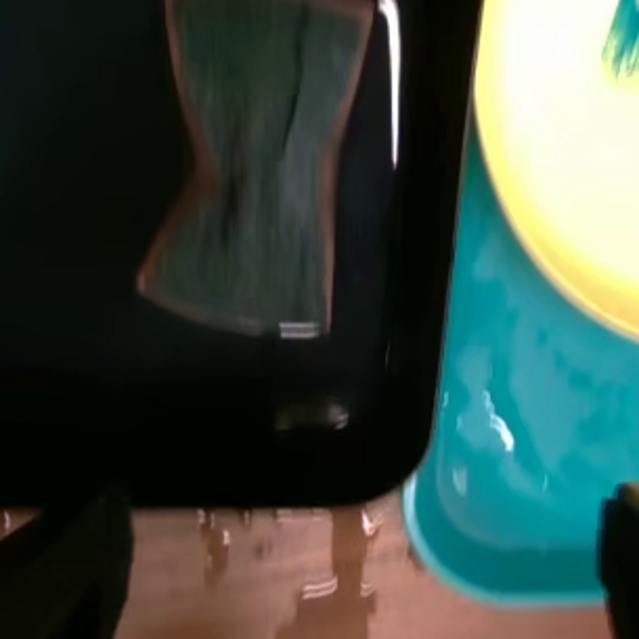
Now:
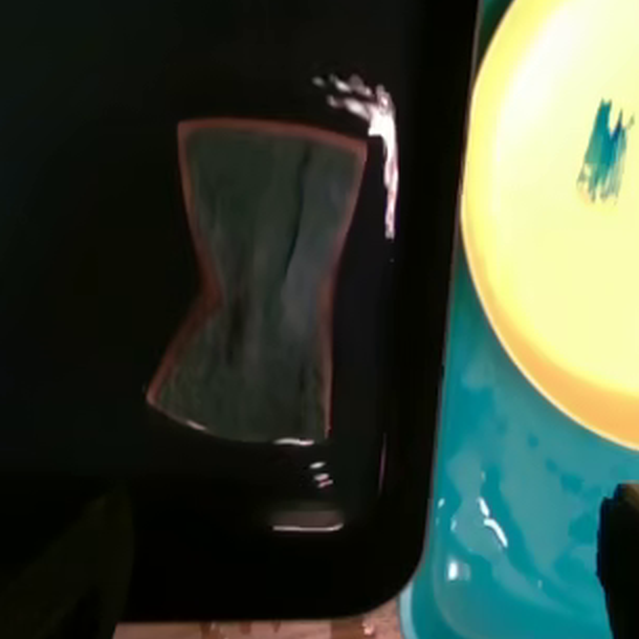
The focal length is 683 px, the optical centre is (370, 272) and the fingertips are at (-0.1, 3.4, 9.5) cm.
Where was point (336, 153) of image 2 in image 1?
[338, 14]
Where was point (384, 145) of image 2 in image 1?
[390, 5]
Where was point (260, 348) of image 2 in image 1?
[258, 228]
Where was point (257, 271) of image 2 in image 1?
[253, 145]
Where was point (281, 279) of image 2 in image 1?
[279, 154]
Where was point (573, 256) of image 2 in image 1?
[593, 139]
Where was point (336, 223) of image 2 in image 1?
[338, 93]
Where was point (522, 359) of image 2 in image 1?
[538, 249]
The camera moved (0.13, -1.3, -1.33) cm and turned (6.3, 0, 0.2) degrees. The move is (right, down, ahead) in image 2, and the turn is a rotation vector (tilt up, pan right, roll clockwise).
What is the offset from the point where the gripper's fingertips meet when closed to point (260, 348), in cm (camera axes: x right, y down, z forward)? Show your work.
Match in image 1: (258, 228)
Lens distortion: small
With the camera's turn undone = (258, 228) rotated by (-6.3, 0, -0.2) degrees = (258, 304)
Parallax in y = 304 - 348 = -44 px
Pixels from centre = 304 - 272 = 32 px
Depth = (focal length * move down - pixels from centre * move ahead) / parallax = (683 * (-1.3) - 32 * (-1.33)) / (-44) = (-887.9 - (-42.56)) / (-44) = -845.34 / (-44) = 19.2 cm
Right of the camera = (x - centre x) * depth / focal length = (260 - 370) * 19.2 / 683 = -3.1 cm
Down from the camera = (y - centre y) * depth / focal length = (348 - 272) * 19.2 / 683 = 2.1 cm
From the fingertips = (right, down, depth) - fingertips = (-3.1, 2.1, 19.2) - (-0.1, 3.4, 9.5) = (-3.0, -1.3, 9.7) cm
If I closed now, would that point be between the fingertips? no
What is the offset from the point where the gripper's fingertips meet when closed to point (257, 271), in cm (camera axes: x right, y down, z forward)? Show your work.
Match in image 1: (253, 145)
Lens distortion: small
With the camera's turn undone = (253, 145) rotated by (-6.3, 0, -0.2) degrees = (254, 222)
Parallax in y = 222 - 271 = -49 px
Pixels from centre = 222 - 272 = -50 px
Depth = (focal length * move down - pixels from centre * move ahead) / parallax = (683 * (-1.3) - (-50) * (-1.33)) / (-49) = (-887.9 - 66.5) / (-49) = -954.4 / (-49) = 19.5 cm
Right of the camera = (x - centre x) * depth / focal length = (257 - 370) * 19.5 / 683 = -3.2 cm
Down from the camera = (y - centre y) * depth / focal length = (271 - 272) * 19.5 / 683 = 0.0 cm
From the fingertips = (right, down, depth) - fingertips = (-3.2, 0.0, 19.5) - (-0.1, 3.4, 9.5) = (-3.1, -3.4, 10.0) cm
If I closed now, would that point be between the fingertips? no
